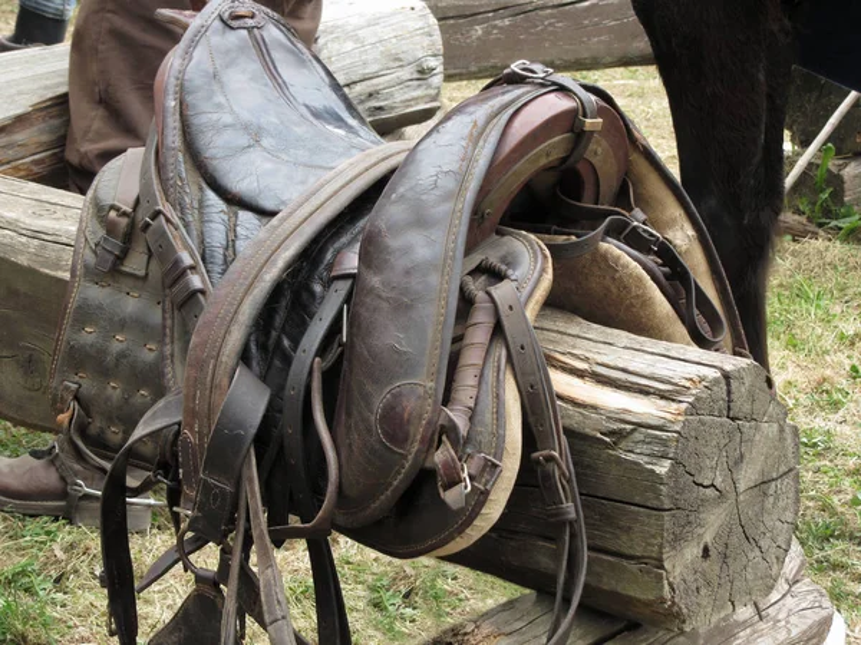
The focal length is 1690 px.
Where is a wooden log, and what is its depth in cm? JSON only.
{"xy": [659, 479], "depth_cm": 152.2}
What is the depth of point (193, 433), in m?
1.498
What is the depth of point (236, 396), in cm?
146.4
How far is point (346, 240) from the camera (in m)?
1.584
